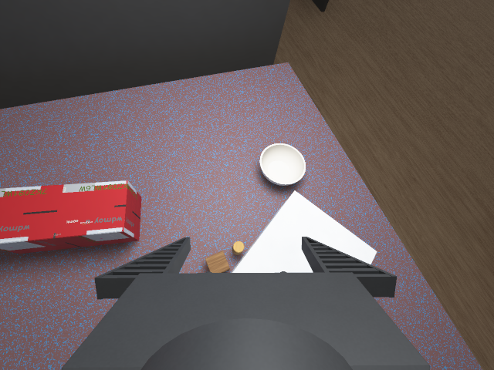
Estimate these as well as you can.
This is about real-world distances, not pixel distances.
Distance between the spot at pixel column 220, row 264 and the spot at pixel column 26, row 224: 239 mm
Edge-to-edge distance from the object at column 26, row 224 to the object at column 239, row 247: 140 mm
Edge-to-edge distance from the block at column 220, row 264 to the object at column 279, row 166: 137 mm
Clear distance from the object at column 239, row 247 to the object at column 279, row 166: 112 mm
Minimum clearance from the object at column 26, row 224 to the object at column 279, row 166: 199 mm
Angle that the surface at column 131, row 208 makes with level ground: 90°
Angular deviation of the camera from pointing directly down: 25°
